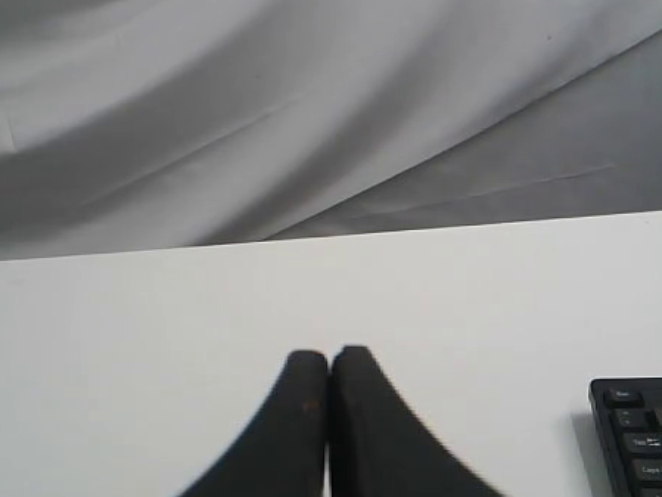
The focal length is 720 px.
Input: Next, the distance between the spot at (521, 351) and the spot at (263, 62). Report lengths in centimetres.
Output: 66.9 cm
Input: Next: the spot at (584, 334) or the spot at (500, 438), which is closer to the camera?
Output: the spot at (500, 438)
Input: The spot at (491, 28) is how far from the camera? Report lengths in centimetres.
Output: 100.0 cm
